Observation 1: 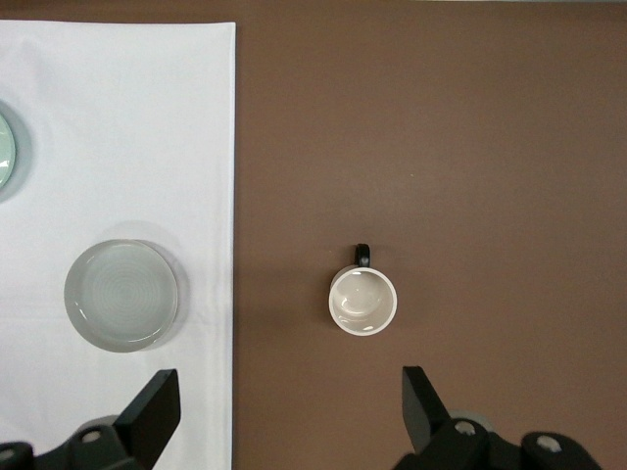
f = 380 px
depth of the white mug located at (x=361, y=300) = 61.0 centimeters
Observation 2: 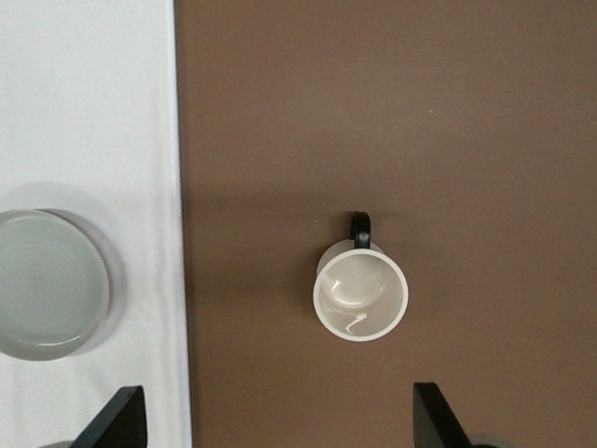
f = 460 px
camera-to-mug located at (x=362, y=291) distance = 53.6 centimeters
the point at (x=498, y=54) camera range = 48.6 centimeters
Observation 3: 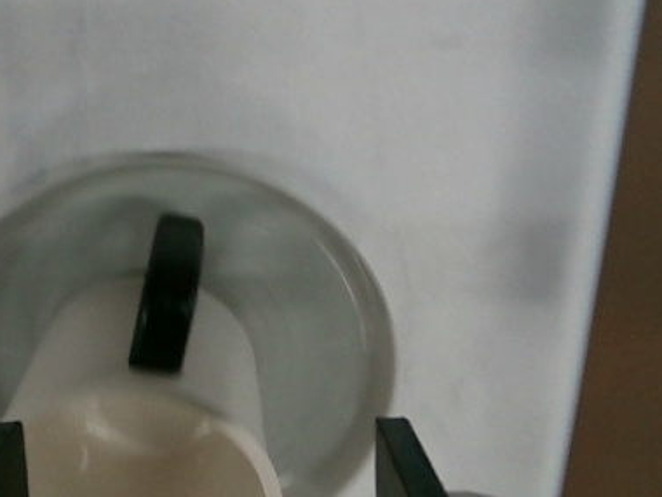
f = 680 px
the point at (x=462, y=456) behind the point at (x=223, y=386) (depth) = 10.1 centimeters
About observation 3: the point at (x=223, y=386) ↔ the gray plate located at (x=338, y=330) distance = 7.4 centimeters
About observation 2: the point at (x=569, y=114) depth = 49.2 centimeters
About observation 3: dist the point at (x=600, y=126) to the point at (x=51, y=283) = 22.4 centimeters
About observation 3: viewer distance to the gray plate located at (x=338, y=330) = 28.6 centimeters
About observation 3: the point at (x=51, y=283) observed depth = 25.9 centimeters
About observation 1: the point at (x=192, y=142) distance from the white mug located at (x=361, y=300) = 37.1 centimeters
